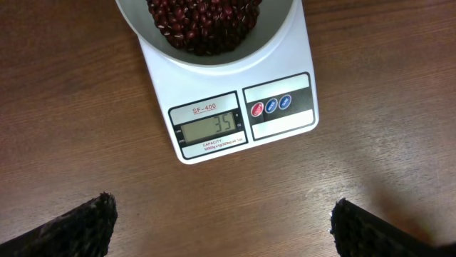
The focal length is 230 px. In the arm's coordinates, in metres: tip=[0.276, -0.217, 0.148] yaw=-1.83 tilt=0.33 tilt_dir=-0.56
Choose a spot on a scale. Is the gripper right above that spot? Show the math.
Scale: at (239, 106)
Spot straight below the gripper: (213, 142)
Offset right in the picture ~ 0.025 m
Offset up in the picture ~ 0.037 m
Picture right, in the arm's axes = (cos(yaw), sin(yaw)) = (cos(-1.83), sin(-1.83)) = (-0.256, -0.967)
Picture up, in the arm's axes = (-sin(yaw), cos(yaw)) = (0.967, -0.256)
Move = offset right * picture right + offset up * picture up = 0.025 * (-0.256, -0.967) + 0.037 * (0.967, -0.256) = (0.029, -0.034) m
Target = tip + move = (0.276, -0.217) + (0.029, -0.034) = (0.305, -0.251) m
Distance to move = sqrt(0.029**2 + (-0.034)**2) = 0.045 m
Lined up (within 0.02 m)? 0.045 >= 0.02, so no
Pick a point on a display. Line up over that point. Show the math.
Display: at (216, 125)
Spot straight below the gripper: (213, 142)
Offset right in the picture ~ 0.002 m
Offset up in the picture ~ 0.018 m
Picture right, in the arm's axes = (cos(yaw), sin(yaw)) = (cos(-1.83), sin(-1.83)) = (-0.256, -0.967)
Picture up, in the arm's axes = (-sin(yaw), cos(yaw)) = (0.967, -0.256)
Move = offset right * picture right + offset up * picture up = 0.002 * (-0.256, -0.967) + 0.018 * (0.967, -0.256) = (0.017, -0.007) m
Target = tip + move = (0.276, -0.217) + (0.017, -0.007) = (0.293, -0.224) m
Distance to move = sqrt(0.017**2 + (-0.007)**2) = 0.018 m
Lined up before moving (within 0.02 m)? 0.018 < 0.02, so yes
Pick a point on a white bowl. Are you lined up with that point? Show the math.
White bowl: at (265, 36)
Spot straight below the gripper: (213, 142)
Offset right in the picture ~ 0.035 m
Offset up in the picture ~ 0.089 m
Picture right, in the arm's axes = (cos(yaw), sin(yaw)) = (cos(-1.83), sin(-1.83)) = (-0.256, -0.967)
Picture up, in the arm's axes = (-sin(yaw), cos(yaw)) = (0.967, -0.256)
Move = offset right * picture right + offset up * picture up = 0.035 * (-0.256, -0.967) + 0.089 * (0.967, -0.256) = (0.077, -0.057) m
Target = tip + move = (0.276, -0.217) + (0.077, -0.057) = (0.353, -0.274) m
Distance to move = sqrt(0.077**2 + (-0.057)**2) = 0.096 m
Lined up (within 0.02 m)? 0.096 >= 0.02, so no
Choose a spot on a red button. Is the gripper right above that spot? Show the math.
Red button: at (258, 107)
Spot straight below the gripper: (213, 142)
Offset right in the picture ~ 0.045 m
Offset up in the picture ~ 0.036 m
Picture right, in the arm's axes = (cos(yaw), sin(yaw)) = (cos(-1.83), sin(-1.83)) = (-0.256, -0.967)
Picture up, in the arm's axes = (-sin(yaw), cos(yaw)) = (0.967, -0.256)
Move = offset right * picture right + offset up * picture up = 0.045 * (-0.256, -0.967) + 0.036 * (0.967, -0.256) = (0.023, -0.053) m
Target = tip + move = (0.276, -0.217) + (0.023, -0.053) = (0.299, -0.270) m
Distance to move = sqrt(0.023**2 + (-0.053)**2) = 0.058 m
Lined up (within 0.02 m)? 0.058 >= 0.02, so no
